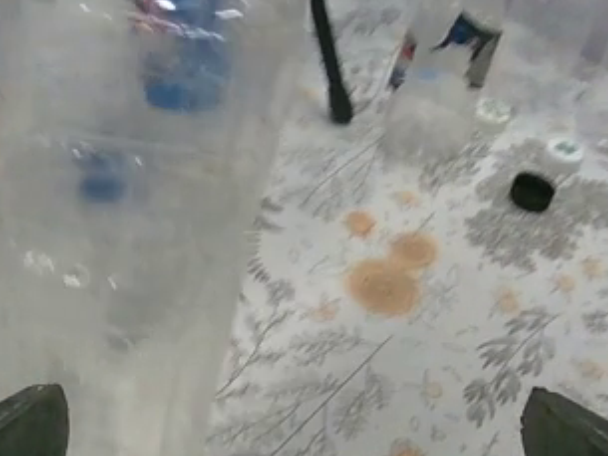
(1) how much farther is the spot at column 581, row 174 compared to the spot at column 387, row 273
Use inches.
Solution: 4.3
(2) Hey, which is nearer the camera, the spot at column 485, row 28 or the spot at column 589, row 106?
Solution: spot at column 485, row 28
(3) The spot at column 459, row 403 vs the spot at column 413, row 56: is the first one nearer the camera?
Solution: yep
(4) If I'm looking through this camera, how far away is the spot at column 529, row 315 in inches?
Solution: 18.5
(5) How far is the spot at column 485, row 28 from the spot at column 459, row 403 in inches?
Solution: 9.1
(6) Based on this photo, what's the distance between the spot at column 581, row 174 and the spot at column 529, row 315 in inches?
Solution: 6.5
